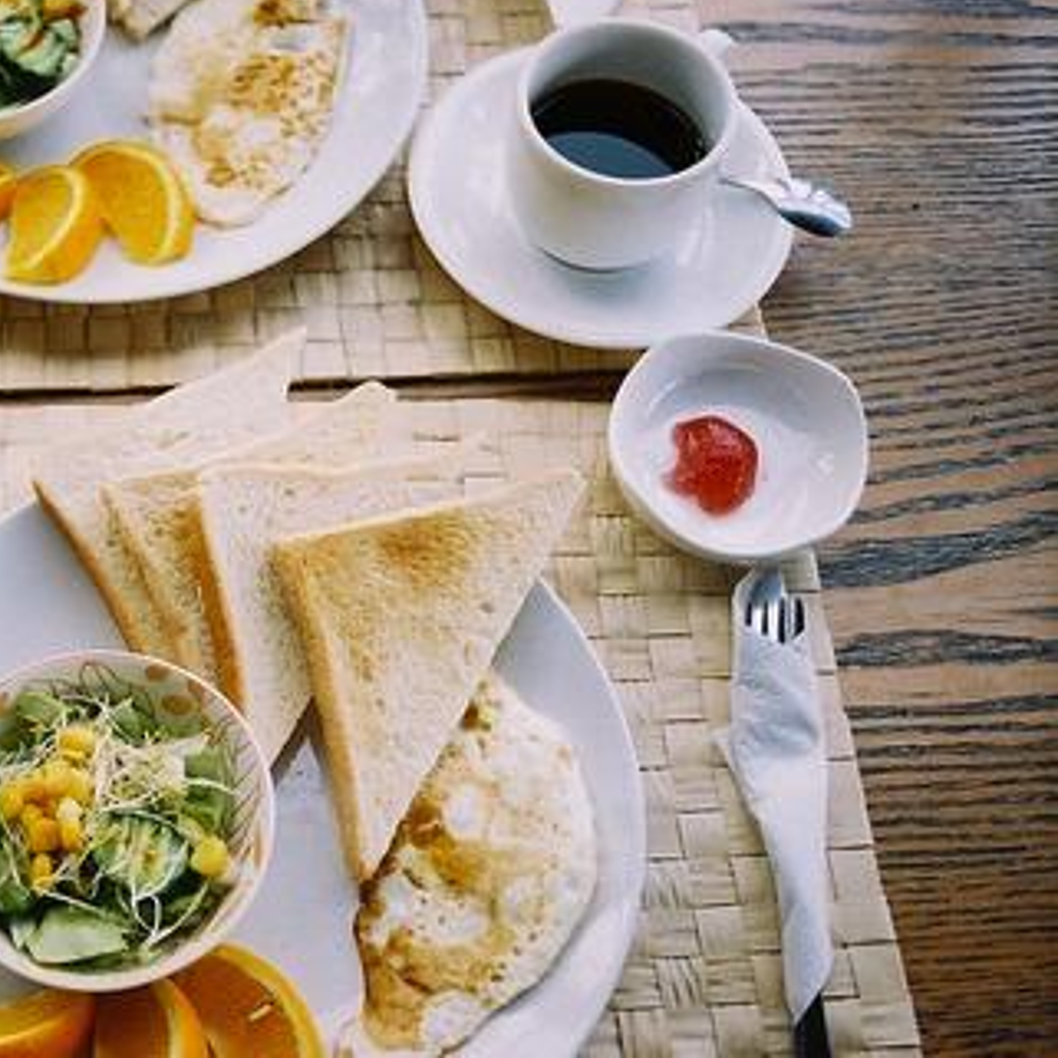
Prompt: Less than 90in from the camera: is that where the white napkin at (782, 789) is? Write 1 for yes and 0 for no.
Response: 1

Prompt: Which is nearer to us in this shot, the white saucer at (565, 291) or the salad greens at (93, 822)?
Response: The salad greens.

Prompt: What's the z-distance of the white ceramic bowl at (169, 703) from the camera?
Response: 85.0cm.

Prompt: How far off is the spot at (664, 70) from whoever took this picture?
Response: 95.8cm.

